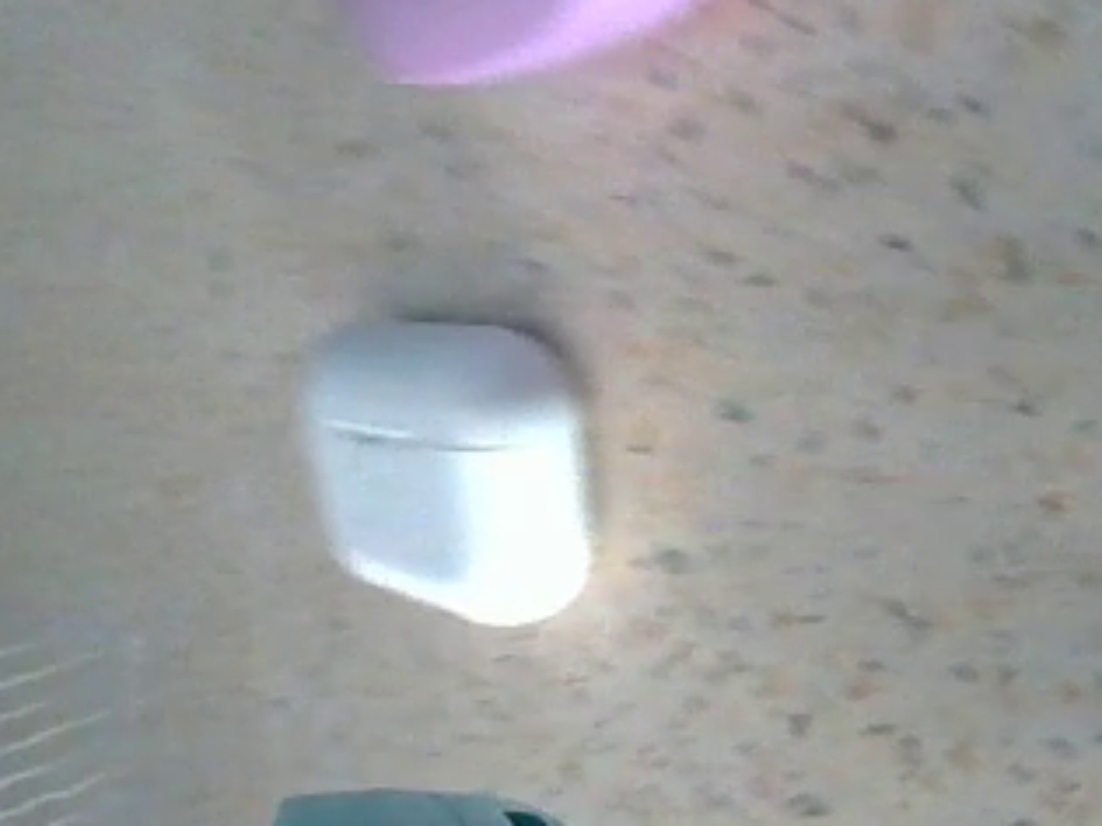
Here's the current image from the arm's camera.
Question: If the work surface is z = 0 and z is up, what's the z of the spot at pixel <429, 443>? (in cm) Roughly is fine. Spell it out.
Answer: Two centimetres.

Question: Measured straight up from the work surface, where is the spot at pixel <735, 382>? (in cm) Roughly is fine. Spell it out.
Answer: Zero centimetres.

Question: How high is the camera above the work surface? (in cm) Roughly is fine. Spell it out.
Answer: Twelve centimetres.

